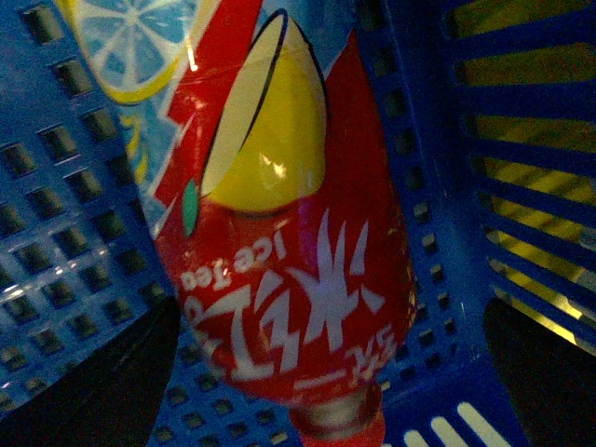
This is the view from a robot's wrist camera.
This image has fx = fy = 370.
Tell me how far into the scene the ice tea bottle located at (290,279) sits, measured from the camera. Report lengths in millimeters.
It's 69 millimeters away.

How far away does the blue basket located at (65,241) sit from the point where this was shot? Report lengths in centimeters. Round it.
Maybe 12 centimeters.

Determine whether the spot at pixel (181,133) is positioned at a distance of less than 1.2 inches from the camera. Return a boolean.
False

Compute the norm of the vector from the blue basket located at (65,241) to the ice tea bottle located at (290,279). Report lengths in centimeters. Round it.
It's about 9 centimeters.

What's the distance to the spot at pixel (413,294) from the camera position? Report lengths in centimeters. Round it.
The depth is 9 centimeters.

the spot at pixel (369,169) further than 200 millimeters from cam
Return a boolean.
False

